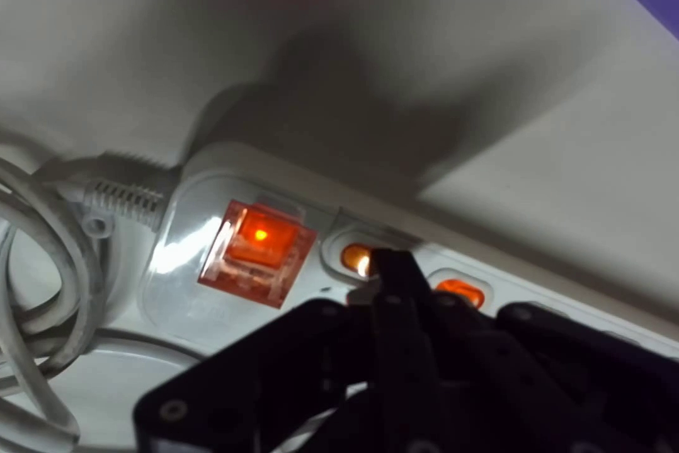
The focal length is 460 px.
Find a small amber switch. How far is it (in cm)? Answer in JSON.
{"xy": [354, 256], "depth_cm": 17.1}
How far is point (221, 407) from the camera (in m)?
0.09
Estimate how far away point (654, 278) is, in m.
0.24
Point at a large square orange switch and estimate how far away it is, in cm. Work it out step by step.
Pixel: (262, 242)
Edges: (215, 235), (298, 272)
Apparent size = √((298 - 215)² + (272 - 235)²) = 91 px
Actual size ≈ 3.3 cm
Distance = focal length · actual size / apparent size = 460 · 3.3 / 91 = 16.7 cm
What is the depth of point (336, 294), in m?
0.18
